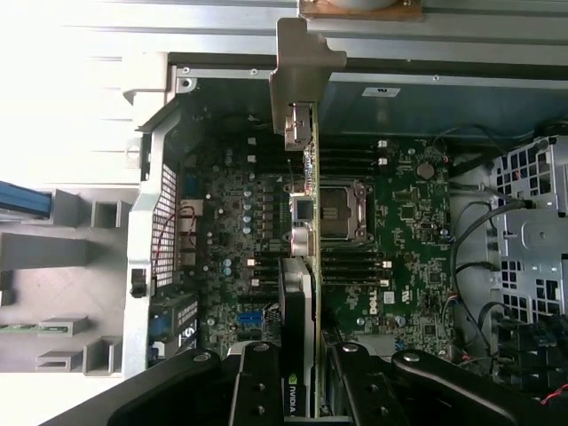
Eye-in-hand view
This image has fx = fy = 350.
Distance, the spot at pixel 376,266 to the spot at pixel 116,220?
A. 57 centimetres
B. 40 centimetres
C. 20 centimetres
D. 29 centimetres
D
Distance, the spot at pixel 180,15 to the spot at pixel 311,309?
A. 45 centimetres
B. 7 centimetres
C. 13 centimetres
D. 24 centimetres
A
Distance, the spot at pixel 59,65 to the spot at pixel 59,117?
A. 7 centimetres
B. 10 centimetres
A
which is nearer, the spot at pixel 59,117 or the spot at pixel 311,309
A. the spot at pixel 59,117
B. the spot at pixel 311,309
B
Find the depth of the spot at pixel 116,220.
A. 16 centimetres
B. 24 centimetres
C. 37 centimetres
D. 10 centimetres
C
